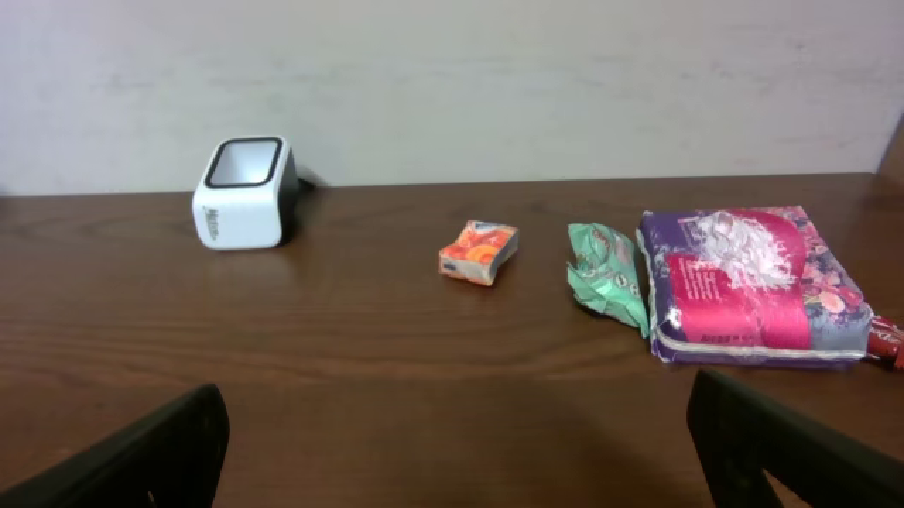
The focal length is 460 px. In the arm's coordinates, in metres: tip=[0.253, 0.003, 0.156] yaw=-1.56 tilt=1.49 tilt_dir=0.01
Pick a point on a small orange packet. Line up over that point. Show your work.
Small orange packet: pixel (472, 258)
Where the gripper would land: below the image
Gap right in the image ≈ 0.016 m
Gap up in the image ≈ 0.281 m
Image right, in the arm's axes = (cos(yaw), sin(yaw)) = (cos(-1.56), sin(-1.56)) = (0.011, -1.000)
Image up, in the arm's axes = (-sin(yaw), cos(yaw)) = (1.000, 0.011)
Move = gap right × image right + gap up × image up = 0.016 × (0.011, -1.000) + 0.281 × (1.000, 0.011) = (0.281, -0.013) m
New position = tip + move = (0.253, 0.003) + (0.281, -0.013) = (0.534, -0.010) m
Distance to move = √(0.281² + (-0.013)²) = 0.281 m
Already lined up (within 0.02 m)? 0.281 ≥ 0.02, so no
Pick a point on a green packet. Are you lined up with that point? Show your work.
Green packet: pixel (603, 274)
Where the gripper would land: below the image
Gap right in the image ≈ 0.117 m
Gap up in the image ≈ 0.239 m
Image right, in the arm's axes = (cos(yaw), sin(yaw)) = (cos(-1.56), sin(-1.56)) = (0.011, -1.000)
Image up, in the arm's axes = (-sin(yaw), cos(yaw)) = (1.000, 0.011)
Move = gap right × image right + gap up × image up = 0.117 × (0.011, -1.000) + 0.239 × (1.000, 0.011) = (0.240, -0.114) m
New position = tip + move = (0.253, 0.003) + (0.240, -0.114) = (0.493, -0.111) m
Distance to move = √(0.240² + (-0.114)²) = 0.266 m
Lined up (within 0.02 m)? 0.266 ≥ 0.02, so no
